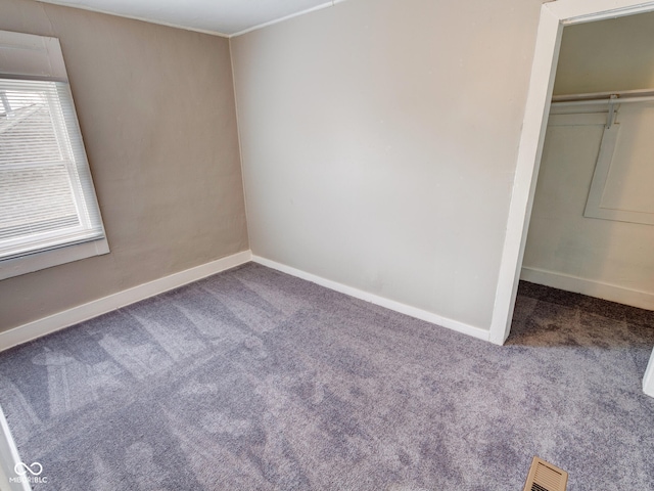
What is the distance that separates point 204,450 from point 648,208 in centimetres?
325

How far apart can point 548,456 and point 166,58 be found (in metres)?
3.55

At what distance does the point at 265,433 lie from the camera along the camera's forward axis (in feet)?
5.23

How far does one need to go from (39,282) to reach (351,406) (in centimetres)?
232

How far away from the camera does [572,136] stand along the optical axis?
262cm

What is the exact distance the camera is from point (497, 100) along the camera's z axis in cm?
188

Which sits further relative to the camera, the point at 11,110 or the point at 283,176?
the point at 283,176

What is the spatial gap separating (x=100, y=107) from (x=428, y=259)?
262 cm

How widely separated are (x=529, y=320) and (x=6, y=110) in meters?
3.78

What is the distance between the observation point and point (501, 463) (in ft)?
4.67

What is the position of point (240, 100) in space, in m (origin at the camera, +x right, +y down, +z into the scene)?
(-0.83, -1.39, 3.20)

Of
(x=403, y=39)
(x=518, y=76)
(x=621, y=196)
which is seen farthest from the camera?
(x=621, y=196)

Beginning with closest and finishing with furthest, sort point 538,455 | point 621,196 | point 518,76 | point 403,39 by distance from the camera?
point 538,455 → point 518,76 → point 403,39 → point 621,196

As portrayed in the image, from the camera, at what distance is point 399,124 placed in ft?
7.46

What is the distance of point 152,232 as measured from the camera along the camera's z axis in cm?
288

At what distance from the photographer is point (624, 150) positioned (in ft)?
7.93

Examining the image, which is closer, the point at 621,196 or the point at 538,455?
the point at 538,455

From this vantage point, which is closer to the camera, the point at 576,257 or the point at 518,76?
the point at 518,76

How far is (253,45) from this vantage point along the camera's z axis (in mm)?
2902

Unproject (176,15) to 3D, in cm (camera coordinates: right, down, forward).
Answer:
(-112, -170, 246)

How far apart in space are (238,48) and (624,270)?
12.2 ft

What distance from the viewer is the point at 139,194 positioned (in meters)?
2.75

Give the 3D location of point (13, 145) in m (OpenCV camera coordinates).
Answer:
(-2.00, -0.63, 2.12)
